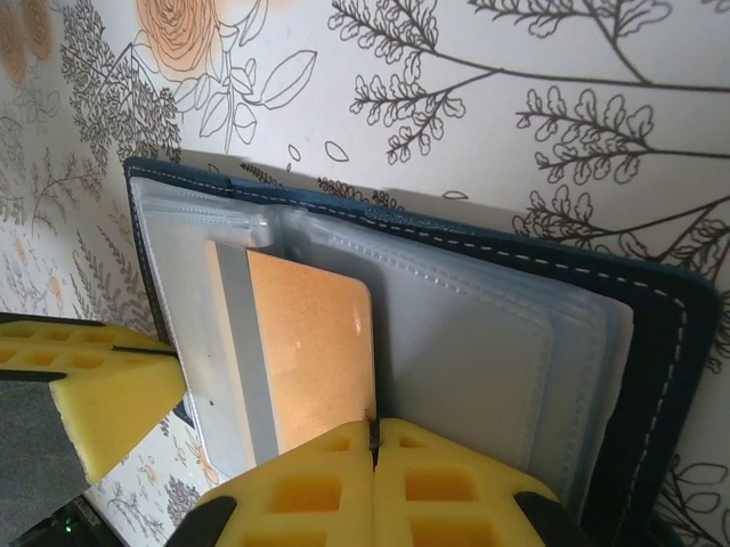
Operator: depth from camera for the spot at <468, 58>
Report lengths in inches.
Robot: It's roughly 2.8in from the lens.
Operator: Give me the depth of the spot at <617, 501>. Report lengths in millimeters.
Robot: I'd say 72mm.
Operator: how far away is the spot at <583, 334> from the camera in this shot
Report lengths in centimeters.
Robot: The camera is 6.6cm from the spot at <583, 334>.
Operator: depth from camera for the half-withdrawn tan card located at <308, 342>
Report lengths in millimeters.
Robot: That's 99mm.
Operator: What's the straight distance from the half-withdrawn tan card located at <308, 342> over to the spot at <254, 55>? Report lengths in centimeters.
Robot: The distance is about 6.7cm.
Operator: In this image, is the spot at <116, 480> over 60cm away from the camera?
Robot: no
